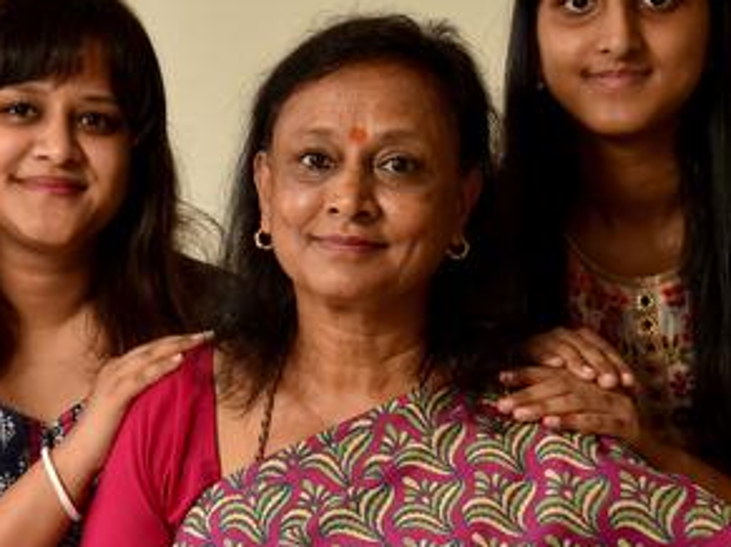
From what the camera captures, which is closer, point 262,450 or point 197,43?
point 262,450

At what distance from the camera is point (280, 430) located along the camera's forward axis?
86.0 inches

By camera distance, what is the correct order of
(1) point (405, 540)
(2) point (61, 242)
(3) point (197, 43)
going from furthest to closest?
(3) point (197, 43), (2) point (61, 242), (1) point (405, 540)

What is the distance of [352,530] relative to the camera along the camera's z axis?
2.07 metres

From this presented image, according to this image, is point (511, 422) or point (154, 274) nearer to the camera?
point (511, 422)

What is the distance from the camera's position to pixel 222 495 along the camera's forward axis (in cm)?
212

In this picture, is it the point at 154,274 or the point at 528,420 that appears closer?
the point at 528,420

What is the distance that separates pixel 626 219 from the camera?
2.53 meters

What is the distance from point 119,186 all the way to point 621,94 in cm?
61

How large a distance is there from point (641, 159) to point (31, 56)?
2.42ft

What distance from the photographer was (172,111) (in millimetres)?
3656

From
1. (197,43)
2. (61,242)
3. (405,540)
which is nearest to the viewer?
(405,540)

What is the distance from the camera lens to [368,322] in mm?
2180

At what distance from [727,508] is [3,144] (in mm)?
945

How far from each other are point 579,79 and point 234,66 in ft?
4.48

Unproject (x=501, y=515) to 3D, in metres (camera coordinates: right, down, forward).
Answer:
(0.13, 0.24, 2.06)

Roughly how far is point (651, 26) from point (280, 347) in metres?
0.57

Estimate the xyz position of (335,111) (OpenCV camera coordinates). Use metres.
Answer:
(-0.03, -0.17, 2.14)

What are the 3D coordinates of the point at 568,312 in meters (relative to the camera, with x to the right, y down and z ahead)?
(0.25, 0.05, 2.52)

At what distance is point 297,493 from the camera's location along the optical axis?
2098mm

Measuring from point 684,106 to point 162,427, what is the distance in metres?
0.74

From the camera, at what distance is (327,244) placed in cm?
210

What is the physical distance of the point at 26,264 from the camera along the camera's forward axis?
100 inches
